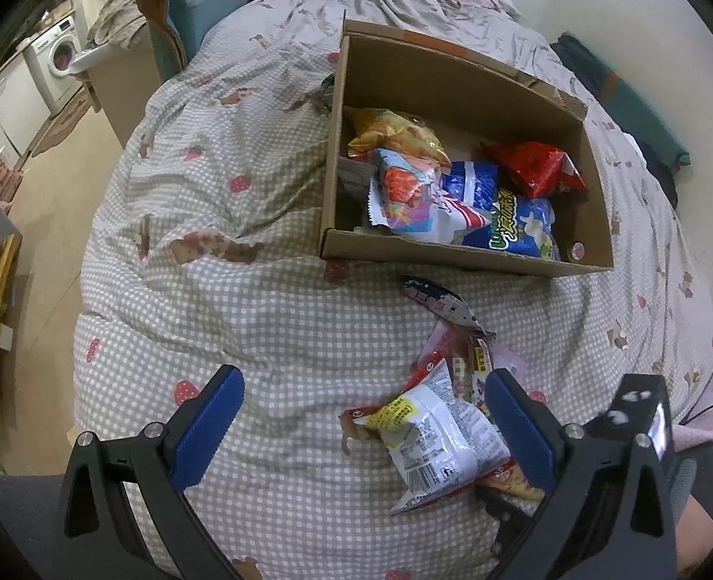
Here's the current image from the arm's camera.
**Question:** What's the distance to the dark packet at (436, 301) from the camera position in cm? Round it.
**Answer:** 23cm

**Question:** How far does the camera sit from the white-and-red bag at (436, 436) in cm? Round it.
**Answer:** 16cm

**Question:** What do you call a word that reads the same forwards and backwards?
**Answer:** It is called a palindrome.

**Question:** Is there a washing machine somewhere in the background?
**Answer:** Yes, at the upper left.

**Question:** The checked quilt at (250, 287) from the dark packet at (436, 301), distance in cm? Round it.
**Answer:** 15cm

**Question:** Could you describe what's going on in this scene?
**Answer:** A gripper with blue pads hangs over a bed or similar soft surface covered in patterned fabric. Some shiny packets lie in a pile near one of its fingers, and more colourful packets sit in a container farther back. Part of the room, including a white front-loading machine, can be seen in the background.

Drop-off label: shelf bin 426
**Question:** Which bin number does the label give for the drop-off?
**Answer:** Bin 426

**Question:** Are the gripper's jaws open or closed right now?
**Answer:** The gripper's jaws are wide open.

